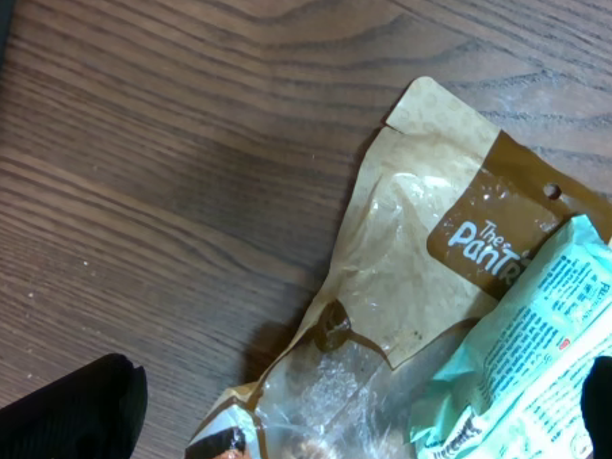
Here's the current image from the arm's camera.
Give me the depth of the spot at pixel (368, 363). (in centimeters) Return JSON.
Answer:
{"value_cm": 18.4}
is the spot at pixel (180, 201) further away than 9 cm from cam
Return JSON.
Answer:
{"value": true}
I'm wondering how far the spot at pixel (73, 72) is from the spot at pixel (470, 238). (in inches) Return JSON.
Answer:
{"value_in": 7.6}
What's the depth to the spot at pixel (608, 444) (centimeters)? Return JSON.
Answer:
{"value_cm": 8.0}
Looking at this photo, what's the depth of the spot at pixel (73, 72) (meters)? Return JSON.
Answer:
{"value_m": 0.211}
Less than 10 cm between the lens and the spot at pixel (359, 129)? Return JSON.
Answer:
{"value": false}
